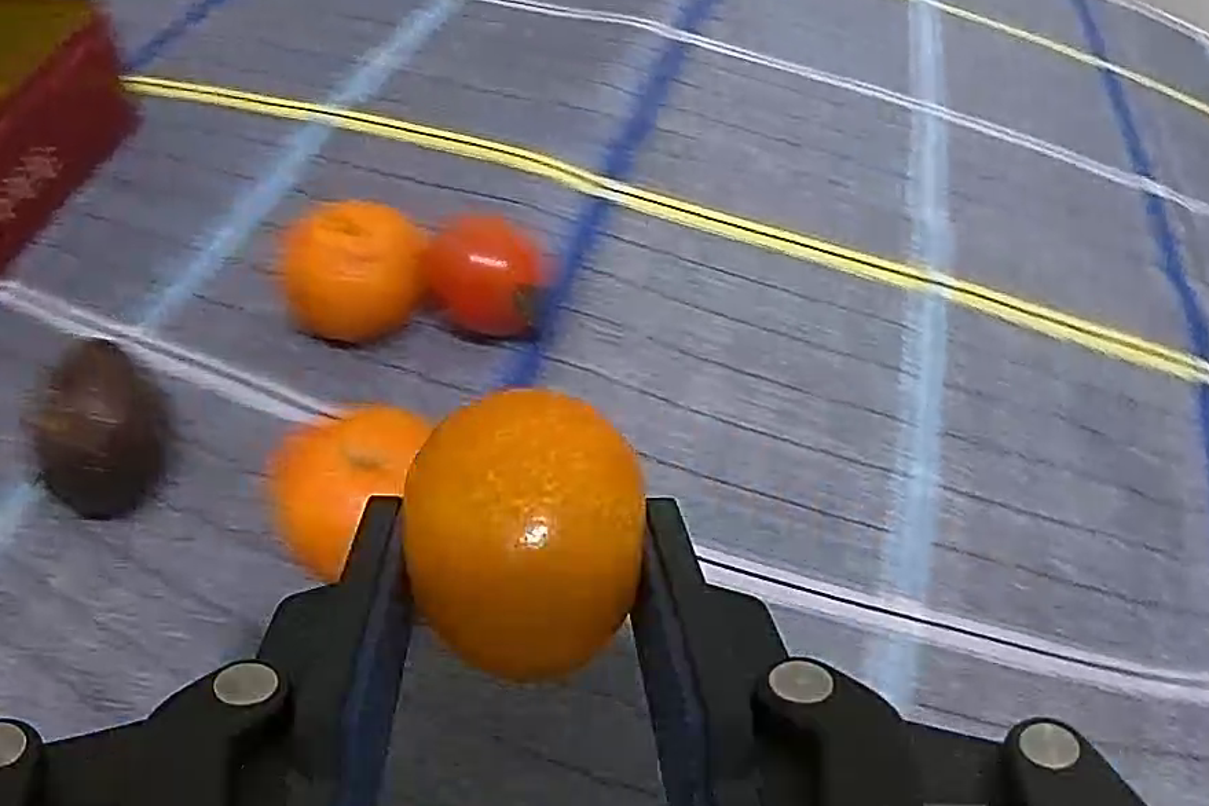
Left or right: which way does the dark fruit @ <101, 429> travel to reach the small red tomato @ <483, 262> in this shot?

right

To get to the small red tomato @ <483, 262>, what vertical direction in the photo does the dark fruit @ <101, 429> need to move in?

up

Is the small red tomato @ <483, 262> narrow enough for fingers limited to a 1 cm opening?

No.

